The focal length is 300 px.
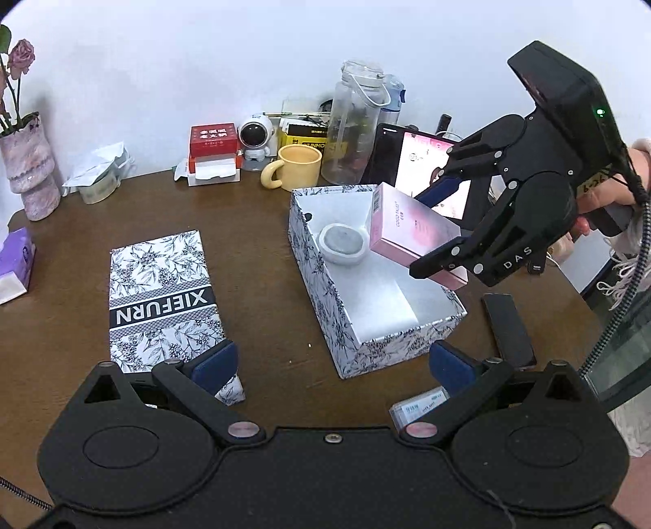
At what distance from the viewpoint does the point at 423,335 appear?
1.147ft

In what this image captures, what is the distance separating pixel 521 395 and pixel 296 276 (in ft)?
1.37

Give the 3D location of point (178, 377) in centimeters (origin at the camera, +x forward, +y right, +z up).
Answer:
(8.3, -4.9, -3.5)

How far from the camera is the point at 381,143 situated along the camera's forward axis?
22.36 inches

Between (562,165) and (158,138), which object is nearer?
(562,165)

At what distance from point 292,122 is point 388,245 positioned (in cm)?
54.6

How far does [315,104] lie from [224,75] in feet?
0.79

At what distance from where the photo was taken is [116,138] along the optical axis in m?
0.52

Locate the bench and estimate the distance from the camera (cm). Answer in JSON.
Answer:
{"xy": [261, 261], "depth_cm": 48.8}

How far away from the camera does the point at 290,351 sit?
391mm

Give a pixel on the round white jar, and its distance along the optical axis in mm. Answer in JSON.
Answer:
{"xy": [341, 245], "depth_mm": 500}

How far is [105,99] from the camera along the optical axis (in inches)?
17.43

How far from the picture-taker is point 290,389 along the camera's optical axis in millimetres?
354

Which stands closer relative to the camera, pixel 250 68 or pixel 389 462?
pixel 389 462

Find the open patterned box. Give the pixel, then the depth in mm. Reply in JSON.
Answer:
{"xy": [366, 326], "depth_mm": 436}

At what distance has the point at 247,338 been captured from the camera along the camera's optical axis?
39.2cm

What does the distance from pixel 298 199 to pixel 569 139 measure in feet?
1.22

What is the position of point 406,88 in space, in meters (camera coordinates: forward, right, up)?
(0.720, 0.202, 0.498)

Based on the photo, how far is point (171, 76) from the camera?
0.48 meters

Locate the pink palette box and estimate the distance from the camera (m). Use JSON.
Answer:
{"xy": [411, 236], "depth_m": 0.229}
